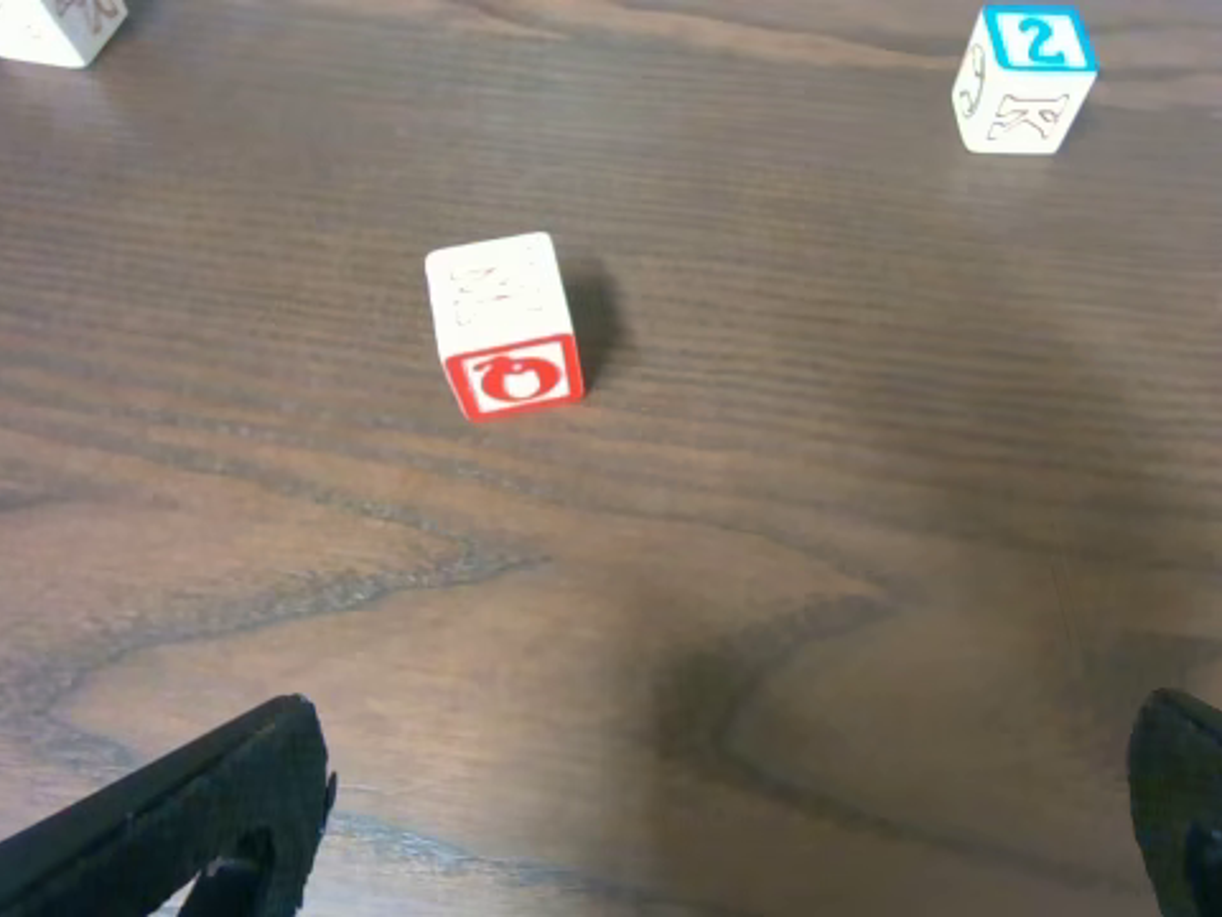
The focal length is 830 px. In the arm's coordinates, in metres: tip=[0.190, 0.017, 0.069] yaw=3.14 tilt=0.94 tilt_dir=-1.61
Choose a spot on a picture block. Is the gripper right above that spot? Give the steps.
Picture block: at (507, 324)
Where the gripper would land: (698, 825)
Gap right in the picture ~ -0.044 m
Gap up in the picture ~ 0.100 m
Picture right, in the arm's axes = (cos(yaw), sin(yaw)) = (cos(3.14), sin(3.14)) = (-1.000, 0.002)
Picture up, in the arm's axes = (-sin(yaw), cos(yaw)) = (-0.002, -1.000)
Move = gap right * picture right + gap up * picture up = -0.044 * (-1.000, 0.002) + 0.100 * (-0.002, -1.000) = (0.044, -0.100) m
New position = tip + move = (0.190, 0.017) + (0.044, -0.100) = (0.234, -0.083) m
Distance to move = sqrt(0.044**2 + (-0.100)**2) = 0.109 m
Lined up (within 0.02 m)? 0.109 >= 0.02, so no
